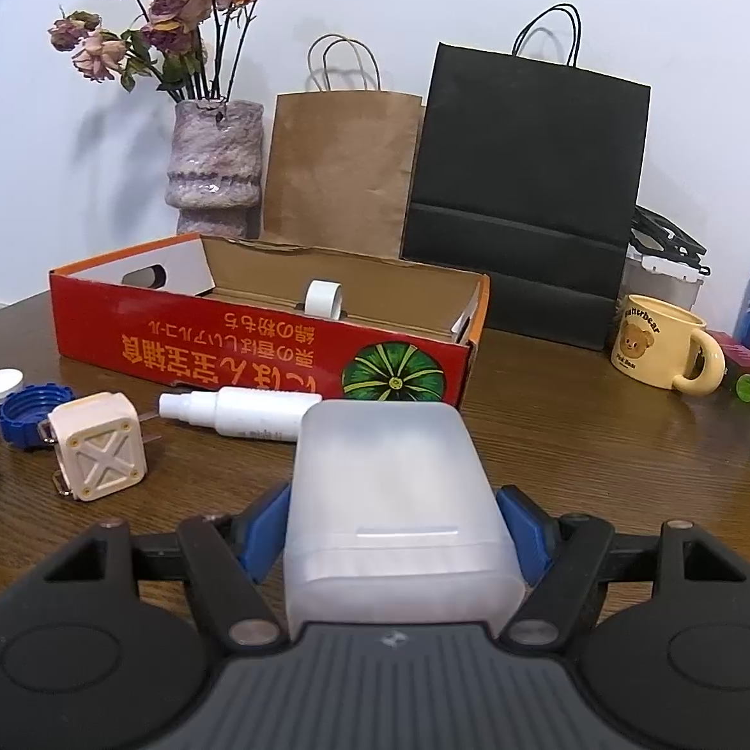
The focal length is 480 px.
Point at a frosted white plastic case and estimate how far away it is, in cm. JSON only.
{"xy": [396, 526], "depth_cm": 10.3}
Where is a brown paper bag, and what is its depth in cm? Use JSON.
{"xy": [339, 165], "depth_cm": 55.6}
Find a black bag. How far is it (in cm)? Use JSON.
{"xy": [531, 151], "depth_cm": 47.0}
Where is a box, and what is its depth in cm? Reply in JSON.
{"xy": [190, 310], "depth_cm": 27.7}
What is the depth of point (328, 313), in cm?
43.2
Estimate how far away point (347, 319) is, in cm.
49.5
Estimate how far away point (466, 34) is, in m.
0.513
